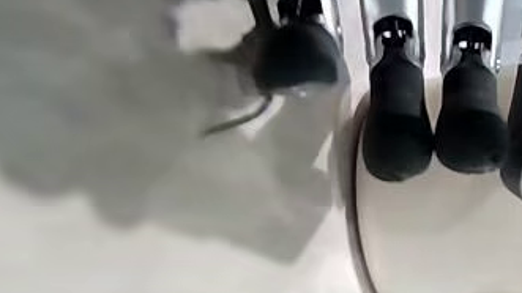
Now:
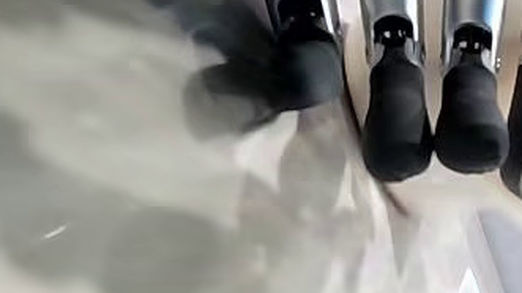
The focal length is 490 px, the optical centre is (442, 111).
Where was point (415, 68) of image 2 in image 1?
on the gripper
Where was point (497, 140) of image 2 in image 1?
on the gripper
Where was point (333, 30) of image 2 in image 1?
on the gripper
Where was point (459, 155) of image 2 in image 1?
on the gripper
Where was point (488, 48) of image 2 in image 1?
on the gripper
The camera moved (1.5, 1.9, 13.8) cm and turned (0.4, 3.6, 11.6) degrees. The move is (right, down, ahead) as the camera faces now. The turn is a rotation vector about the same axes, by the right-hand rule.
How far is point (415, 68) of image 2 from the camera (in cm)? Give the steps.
In image 1: it moves with the camera, so can't triangulate
Depth ≈ 13.8 cm
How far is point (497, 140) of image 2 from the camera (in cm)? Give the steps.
In image 1: it moves with the camera, so can't triangulate
Depth ≈ 11.3 cm
